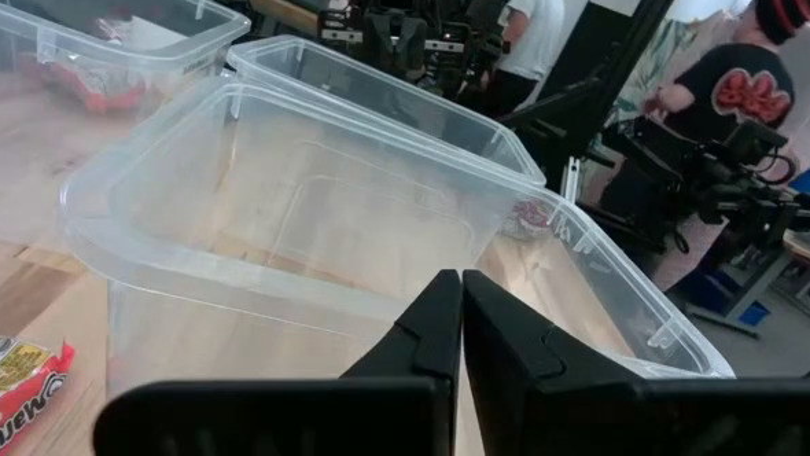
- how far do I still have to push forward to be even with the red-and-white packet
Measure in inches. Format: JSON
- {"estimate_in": 2.9}
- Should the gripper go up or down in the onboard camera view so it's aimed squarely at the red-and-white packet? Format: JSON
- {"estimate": "down"}
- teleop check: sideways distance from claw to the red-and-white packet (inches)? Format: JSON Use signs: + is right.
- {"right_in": -7.9}
